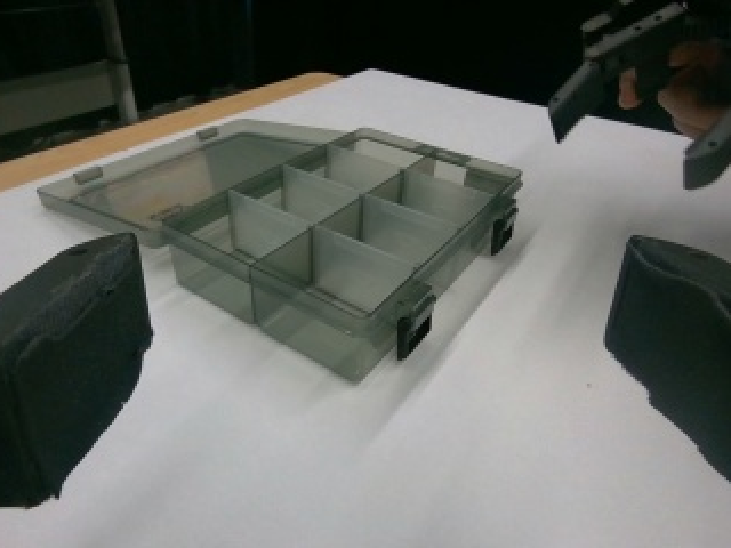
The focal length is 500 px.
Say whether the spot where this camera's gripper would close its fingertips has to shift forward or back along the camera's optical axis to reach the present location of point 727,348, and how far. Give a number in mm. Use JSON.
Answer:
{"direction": "back", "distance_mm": 42}

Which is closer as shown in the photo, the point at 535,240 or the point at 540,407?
the point at 540,407

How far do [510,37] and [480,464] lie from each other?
0.979 metres

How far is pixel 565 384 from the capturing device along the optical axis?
24.0cm

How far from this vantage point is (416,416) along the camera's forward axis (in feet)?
0.714

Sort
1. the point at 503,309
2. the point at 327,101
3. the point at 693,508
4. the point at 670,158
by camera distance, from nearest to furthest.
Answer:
the point at 693,508
the point at 503,309
the point at 670,158
the point at 327,101

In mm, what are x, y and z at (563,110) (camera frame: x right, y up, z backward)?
(108, 89, -276)

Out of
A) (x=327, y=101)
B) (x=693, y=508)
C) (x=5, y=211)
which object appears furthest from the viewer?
(x=327, y=101)

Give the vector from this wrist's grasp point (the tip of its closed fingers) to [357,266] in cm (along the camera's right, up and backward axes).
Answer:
(-0.9, 0.6, -14.5)

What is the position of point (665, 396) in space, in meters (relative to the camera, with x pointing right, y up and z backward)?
(0.048, -0.020, -0.081)

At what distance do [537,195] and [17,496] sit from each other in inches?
15.92

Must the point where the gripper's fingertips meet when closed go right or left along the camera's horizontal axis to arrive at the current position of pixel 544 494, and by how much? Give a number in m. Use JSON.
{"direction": "right", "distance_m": 0.064}

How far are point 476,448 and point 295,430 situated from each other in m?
0.075

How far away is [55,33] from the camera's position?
64.57 inches

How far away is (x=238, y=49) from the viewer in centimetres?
250.2

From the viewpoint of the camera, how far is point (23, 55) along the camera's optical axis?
160.1cm

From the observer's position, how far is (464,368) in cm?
24.3

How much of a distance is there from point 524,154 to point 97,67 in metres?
1.728

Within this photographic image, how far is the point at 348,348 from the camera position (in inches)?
8.60

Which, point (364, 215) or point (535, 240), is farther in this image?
point (535, 240)

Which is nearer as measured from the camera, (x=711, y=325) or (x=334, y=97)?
(x=711, y=325)

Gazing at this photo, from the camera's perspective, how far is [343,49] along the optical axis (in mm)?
1447

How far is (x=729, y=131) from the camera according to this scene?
0.218 m

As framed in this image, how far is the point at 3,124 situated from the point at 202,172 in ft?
5.165

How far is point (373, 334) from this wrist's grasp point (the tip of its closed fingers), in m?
0.102

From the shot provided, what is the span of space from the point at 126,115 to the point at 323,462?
75.42 inches

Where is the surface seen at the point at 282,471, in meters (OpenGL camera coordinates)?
(-0.033, -0.077, -0.191)
